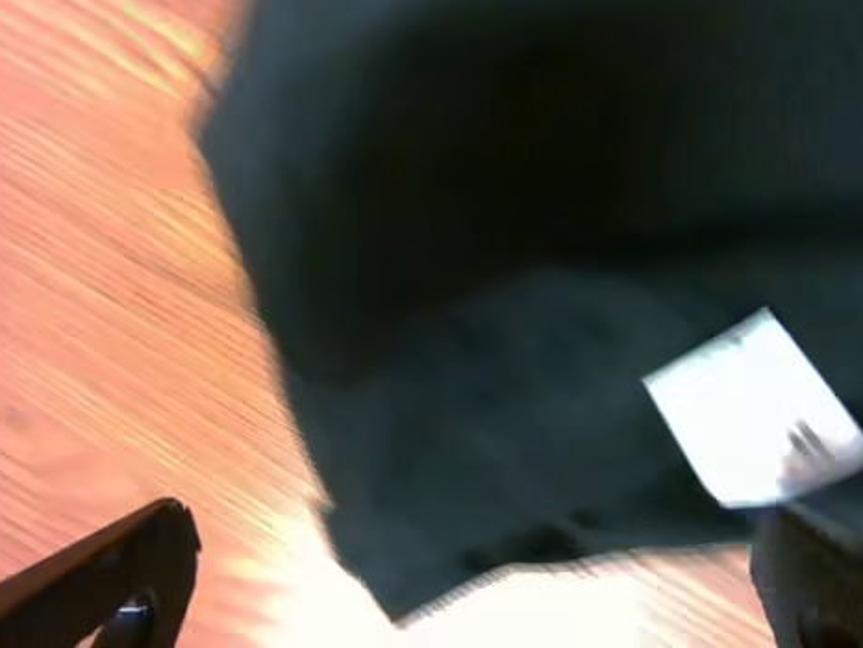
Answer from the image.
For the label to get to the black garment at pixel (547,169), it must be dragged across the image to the left.
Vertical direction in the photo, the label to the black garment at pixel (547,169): up.
